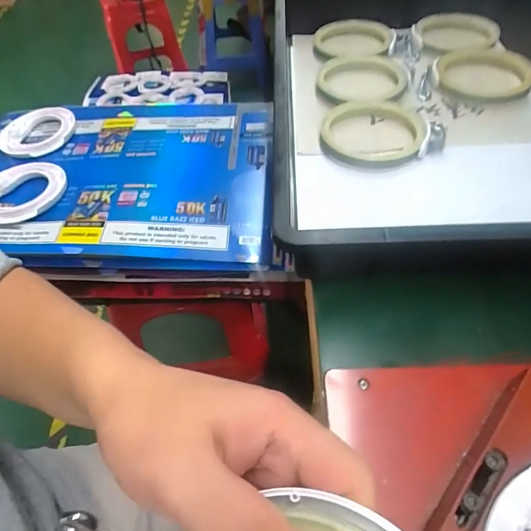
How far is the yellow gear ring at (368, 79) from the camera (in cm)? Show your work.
Opposite edges: (316, 82), (410, 75)
Physical size: about 13.4 cm
Size in pixels = sqrt((410 - 316)^2 + (82 - 75)^2) = 94 px
Focal length: about 370 px
Distance from the camera = focal length * physical size / size in pixels = 370 * 13.4 / 94 = 52.7 cm
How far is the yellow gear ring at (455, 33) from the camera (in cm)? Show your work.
Opposite edges: (412, 36), (498, 26)
Physical size: about 13.5 cm
Size in pixels = sqrt((498 - 412)^2 + (36 - 26)^2) = 87 px
Distance from the camera = focal length * physical size / size in pixels = 370 * 13.5 / 87 = 57.4 cm
